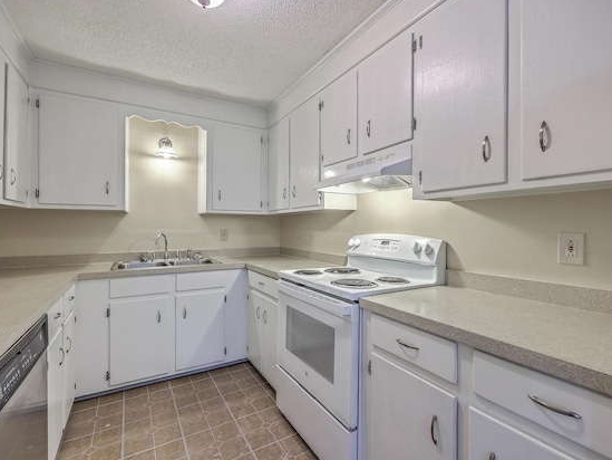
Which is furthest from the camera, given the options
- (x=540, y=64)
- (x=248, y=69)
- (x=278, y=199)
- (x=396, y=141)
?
(x=278, y=199)

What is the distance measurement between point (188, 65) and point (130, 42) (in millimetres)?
379

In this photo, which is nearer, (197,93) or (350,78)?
(350,78)

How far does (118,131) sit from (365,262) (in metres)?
2.15

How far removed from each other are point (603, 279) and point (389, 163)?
94 cm

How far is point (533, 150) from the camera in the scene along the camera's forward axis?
3.50ft

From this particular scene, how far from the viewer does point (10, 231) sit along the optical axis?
2196 mm

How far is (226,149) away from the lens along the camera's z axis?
2.78 meters

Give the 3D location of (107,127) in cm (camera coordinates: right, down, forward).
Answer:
(-155, -79, 229)

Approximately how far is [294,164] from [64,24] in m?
1.66

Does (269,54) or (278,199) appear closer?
(269,54)

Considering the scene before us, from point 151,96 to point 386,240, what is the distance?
2.21m

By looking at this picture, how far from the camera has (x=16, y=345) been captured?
3.01 feet

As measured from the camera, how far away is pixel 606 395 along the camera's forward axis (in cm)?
68

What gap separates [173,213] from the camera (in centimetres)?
281

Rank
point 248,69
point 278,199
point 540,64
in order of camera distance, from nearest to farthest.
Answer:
point 540,64, point 248,69, point 278,199

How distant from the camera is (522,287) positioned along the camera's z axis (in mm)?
1358

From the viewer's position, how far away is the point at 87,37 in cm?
183

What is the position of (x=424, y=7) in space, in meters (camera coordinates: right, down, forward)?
(0.55, -1.05, 1.44)

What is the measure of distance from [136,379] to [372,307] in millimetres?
1920

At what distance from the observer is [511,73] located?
3.69ft

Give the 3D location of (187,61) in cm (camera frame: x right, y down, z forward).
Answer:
(-84, -119, 211)

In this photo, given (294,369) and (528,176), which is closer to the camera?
(528,176)
